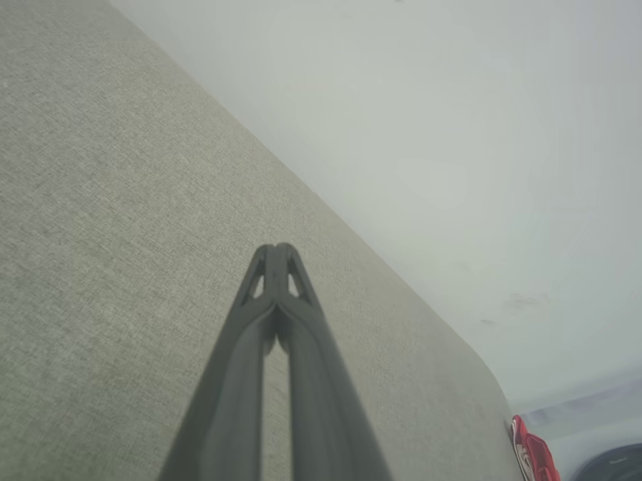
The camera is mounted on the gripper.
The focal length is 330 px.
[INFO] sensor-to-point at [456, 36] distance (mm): 513
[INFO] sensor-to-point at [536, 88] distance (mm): 556
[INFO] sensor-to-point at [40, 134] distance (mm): 182
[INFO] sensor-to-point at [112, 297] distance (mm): 170
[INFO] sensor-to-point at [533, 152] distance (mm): 624
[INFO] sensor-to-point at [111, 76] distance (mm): 259
